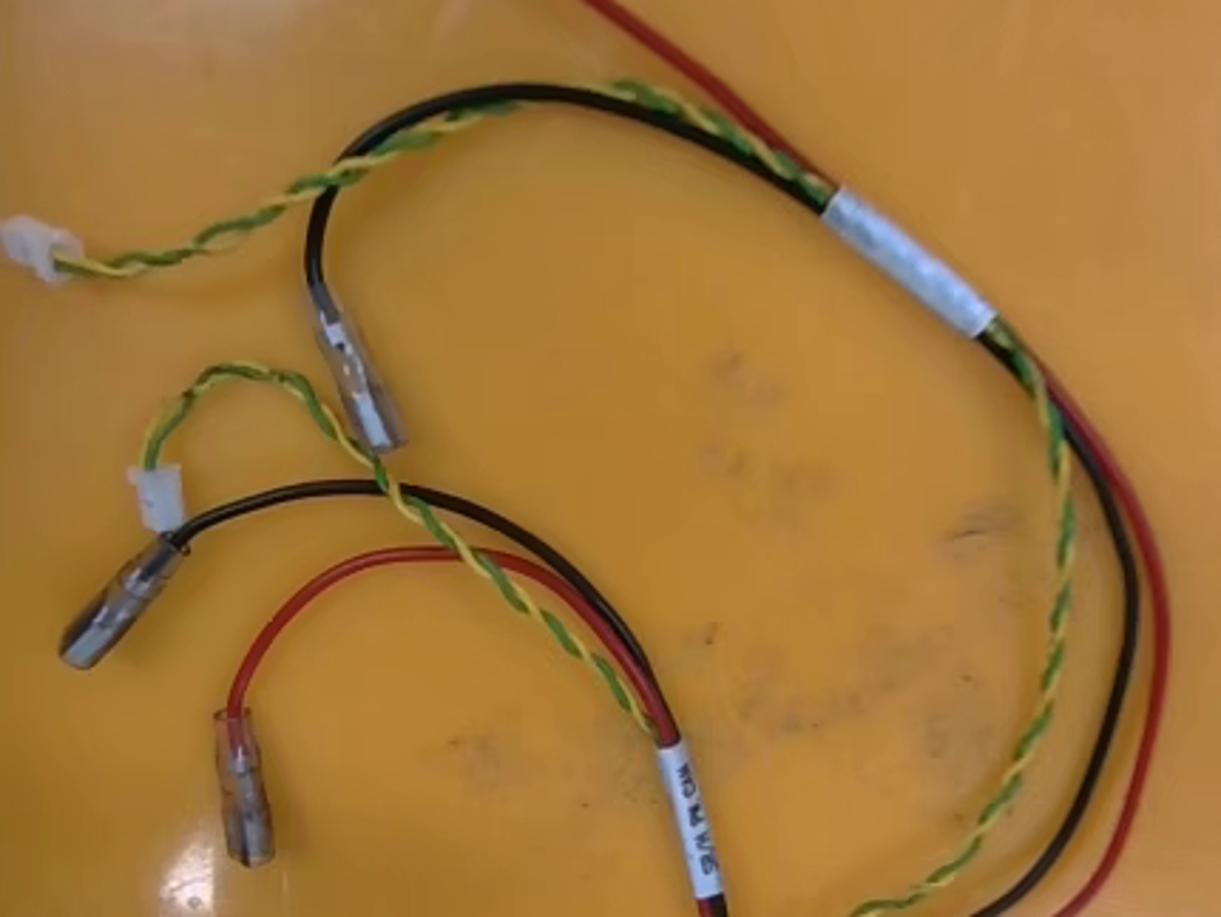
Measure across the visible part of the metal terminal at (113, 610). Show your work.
True span ≈ 2.2 cm
Endpoints: (65, 661), (174, 546)
Span in the image = √((174 - 65)² + (661 - 546)²) = 158 px
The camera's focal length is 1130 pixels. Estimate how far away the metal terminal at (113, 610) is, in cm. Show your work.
Depth = focal length · true span / span in the image = 1130 · 2.2 / 158 = 15.7 cm
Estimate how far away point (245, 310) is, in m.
0.14
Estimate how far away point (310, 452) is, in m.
0.14
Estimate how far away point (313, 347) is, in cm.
13.9
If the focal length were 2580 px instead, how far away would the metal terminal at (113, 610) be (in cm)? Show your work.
Depth = focal length · true span / span in the image = 2580 · 2.2 / 158 = 35.9 cm
